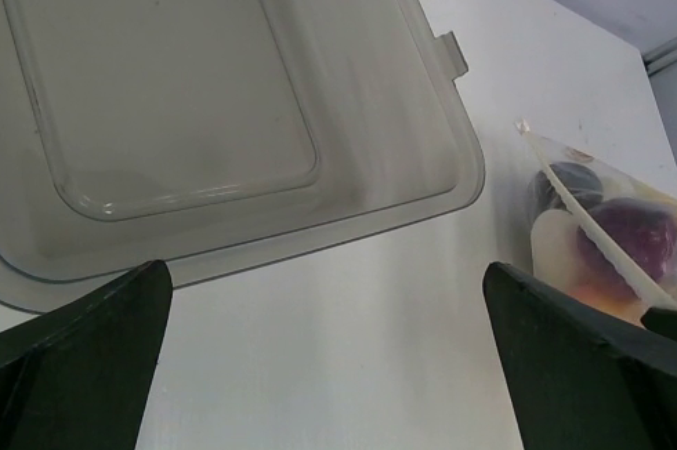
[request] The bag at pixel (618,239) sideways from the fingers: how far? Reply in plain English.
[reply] For the fingers to line up with the bag at pixel (618,239), the hand should shift 7.6 inches right.
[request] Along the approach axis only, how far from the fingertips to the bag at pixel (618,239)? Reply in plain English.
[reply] The axial distance from the jaws to the bag at pixel (618,239) is 5.6 inches.
